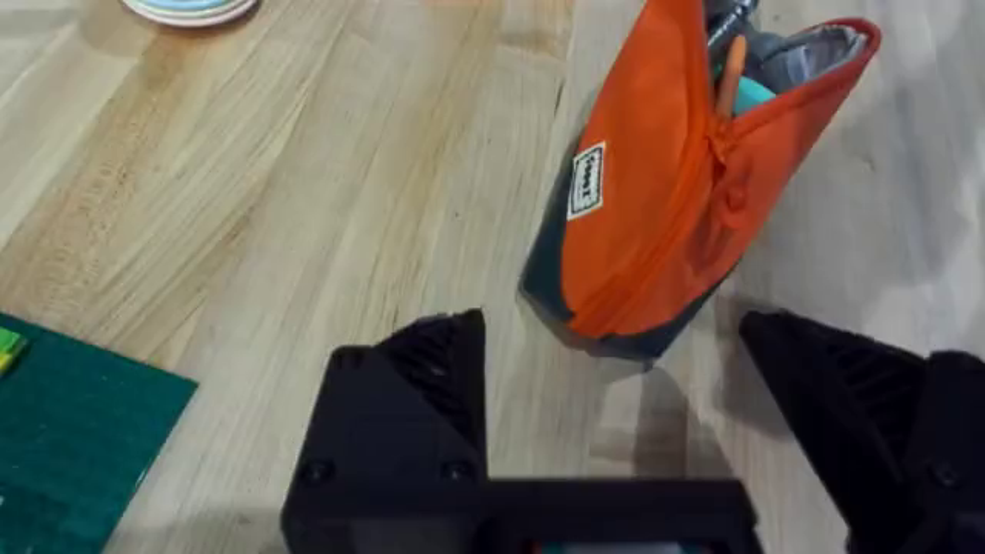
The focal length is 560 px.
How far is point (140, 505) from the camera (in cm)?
21.3
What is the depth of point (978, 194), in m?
0.371
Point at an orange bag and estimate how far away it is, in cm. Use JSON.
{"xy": [682, 171], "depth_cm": 21.4}
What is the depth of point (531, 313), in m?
0.276
